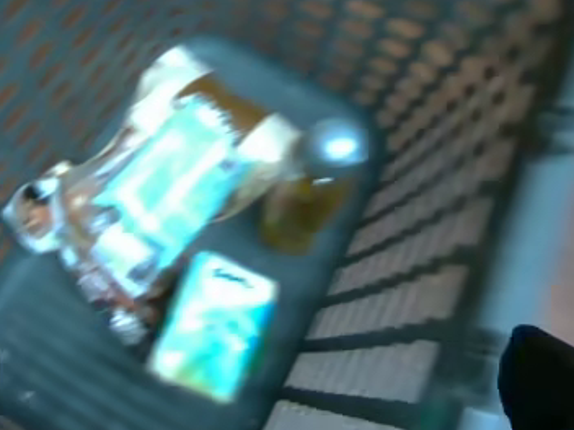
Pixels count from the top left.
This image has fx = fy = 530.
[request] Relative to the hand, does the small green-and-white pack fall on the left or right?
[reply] The answer is left.
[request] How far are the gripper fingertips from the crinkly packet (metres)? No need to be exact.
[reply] 0.30 m from the fingertips.
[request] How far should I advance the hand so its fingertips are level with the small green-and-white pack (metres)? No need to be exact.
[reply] About 0.16 m, forward only.
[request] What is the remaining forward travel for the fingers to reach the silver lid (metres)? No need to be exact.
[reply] 0.20 m along the approach axis.
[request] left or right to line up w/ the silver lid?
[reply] Hmm, right.
